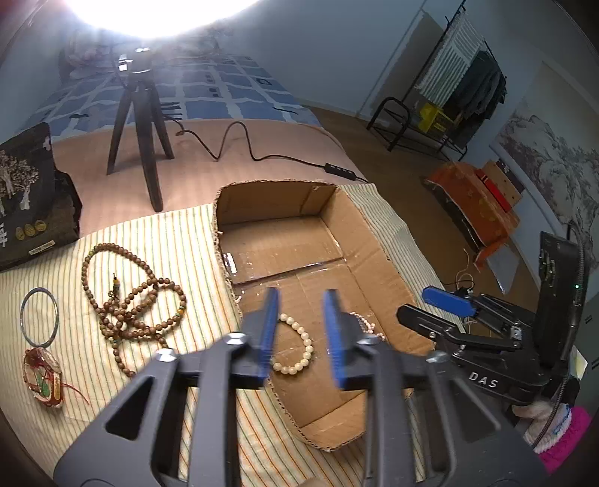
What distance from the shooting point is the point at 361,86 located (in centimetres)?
163.5

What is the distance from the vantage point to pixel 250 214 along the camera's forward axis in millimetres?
276

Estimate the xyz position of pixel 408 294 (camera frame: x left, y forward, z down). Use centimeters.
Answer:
(-12.2, 23.5, 6.5)

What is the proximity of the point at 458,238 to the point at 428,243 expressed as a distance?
40.1 centimetres

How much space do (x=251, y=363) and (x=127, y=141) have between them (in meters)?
0.438

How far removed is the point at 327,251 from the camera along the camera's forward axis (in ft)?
0.987

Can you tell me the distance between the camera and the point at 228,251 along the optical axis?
24.8 cm

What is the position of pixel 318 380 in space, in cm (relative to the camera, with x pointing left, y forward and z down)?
(-1.8, 19.6, 14.3)

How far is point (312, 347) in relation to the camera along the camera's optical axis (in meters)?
0.212

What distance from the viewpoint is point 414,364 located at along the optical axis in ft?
0.217

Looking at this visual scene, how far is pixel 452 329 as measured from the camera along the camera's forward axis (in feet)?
0.429

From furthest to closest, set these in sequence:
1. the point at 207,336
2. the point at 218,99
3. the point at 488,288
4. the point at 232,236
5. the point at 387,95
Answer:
the point at 387,95 → the point at 488,288 → the point at 218,99 → the point at 232,236 → the point at 207,336

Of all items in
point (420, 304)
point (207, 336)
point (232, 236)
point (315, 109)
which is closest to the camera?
point (207, 336)

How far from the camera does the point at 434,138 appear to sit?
180.7 centimetres

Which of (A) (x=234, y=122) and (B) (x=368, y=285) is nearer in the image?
(B) (x=368, y=285)

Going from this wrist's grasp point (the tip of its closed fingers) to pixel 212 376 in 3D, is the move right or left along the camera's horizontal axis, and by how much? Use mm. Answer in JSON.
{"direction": "left", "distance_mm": 26}

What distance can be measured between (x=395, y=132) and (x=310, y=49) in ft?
4.101

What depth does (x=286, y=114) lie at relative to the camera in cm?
59.2

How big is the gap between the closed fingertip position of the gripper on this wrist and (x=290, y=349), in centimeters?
11.0

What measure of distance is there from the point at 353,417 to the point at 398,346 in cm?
11.3

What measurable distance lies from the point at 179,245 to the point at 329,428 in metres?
0.244

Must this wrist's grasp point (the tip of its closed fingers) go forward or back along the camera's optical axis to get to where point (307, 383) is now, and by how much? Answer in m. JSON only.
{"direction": "forward", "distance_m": 0.060}

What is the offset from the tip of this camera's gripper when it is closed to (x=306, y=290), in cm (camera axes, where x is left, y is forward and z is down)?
(-0.7, 12.8, 2.6)

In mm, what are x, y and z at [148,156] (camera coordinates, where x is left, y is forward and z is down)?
(183, 222, -96)

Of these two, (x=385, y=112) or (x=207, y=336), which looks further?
(x=385, y=112)

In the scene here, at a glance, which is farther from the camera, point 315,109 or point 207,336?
point 315,109

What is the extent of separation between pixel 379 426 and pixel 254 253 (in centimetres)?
23.1
